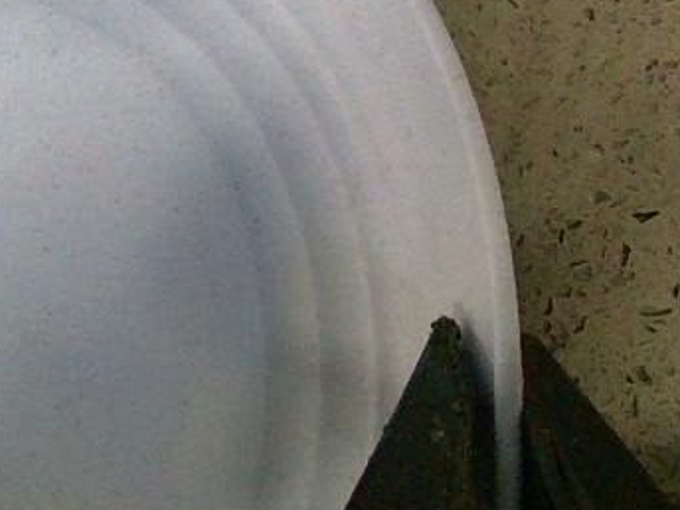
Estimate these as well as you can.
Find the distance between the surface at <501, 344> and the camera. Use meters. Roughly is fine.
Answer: 0.09 m
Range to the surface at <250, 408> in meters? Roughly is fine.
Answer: 0.12 m
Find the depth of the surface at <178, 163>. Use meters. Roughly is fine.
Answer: 0.13 m
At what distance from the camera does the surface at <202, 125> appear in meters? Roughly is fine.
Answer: 0.13 m
